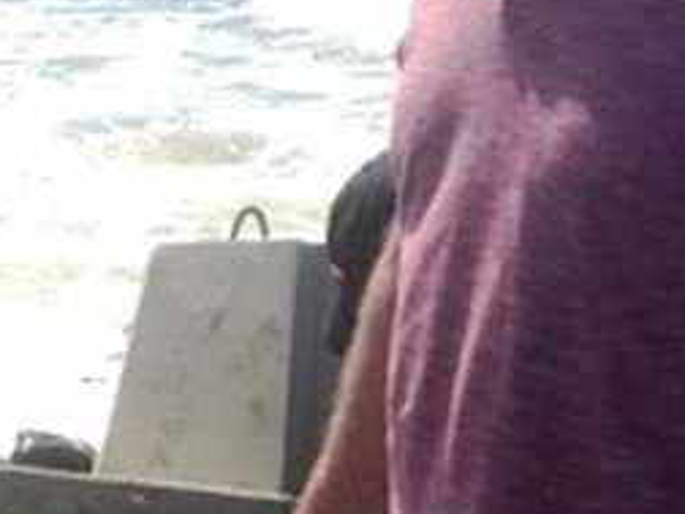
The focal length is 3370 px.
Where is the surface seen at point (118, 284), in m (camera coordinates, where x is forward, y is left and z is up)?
(13.30, 0.88, -0.11)

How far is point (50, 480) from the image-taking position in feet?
28.2

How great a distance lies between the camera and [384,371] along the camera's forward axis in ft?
9.95

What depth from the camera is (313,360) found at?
8.40 m

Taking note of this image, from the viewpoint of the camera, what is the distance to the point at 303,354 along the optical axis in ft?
27.5

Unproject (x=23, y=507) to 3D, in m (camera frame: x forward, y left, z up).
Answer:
(8.57, 0.81, -0.64)

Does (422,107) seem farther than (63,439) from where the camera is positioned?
No

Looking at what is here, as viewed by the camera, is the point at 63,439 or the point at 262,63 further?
the point at 262,63

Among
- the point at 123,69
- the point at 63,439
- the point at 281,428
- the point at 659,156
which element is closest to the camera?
the point at 659,156

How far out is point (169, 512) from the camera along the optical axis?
27.6 ft

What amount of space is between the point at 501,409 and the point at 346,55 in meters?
17.4

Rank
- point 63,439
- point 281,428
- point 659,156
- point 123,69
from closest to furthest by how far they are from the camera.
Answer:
1. point 659,156
2. point 281,428
3. point 63,439
4. point 123,69

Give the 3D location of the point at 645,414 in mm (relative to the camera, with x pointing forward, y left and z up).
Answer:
(2632, -234, -122)

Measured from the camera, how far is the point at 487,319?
2710 mm

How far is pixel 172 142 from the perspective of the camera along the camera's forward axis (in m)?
16.7

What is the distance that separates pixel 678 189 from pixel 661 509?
258 millimetres

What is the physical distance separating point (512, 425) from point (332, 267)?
488cm

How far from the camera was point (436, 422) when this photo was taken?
279 centimetres

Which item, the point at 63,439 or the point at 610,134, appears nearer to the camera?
the point at 610,134

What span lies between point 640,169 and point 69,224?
12.0 meters

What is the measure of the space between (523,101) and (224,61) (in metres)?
17.1

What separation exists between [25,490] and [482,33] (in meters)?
5.99

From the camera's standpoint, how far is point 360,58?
19896 mm
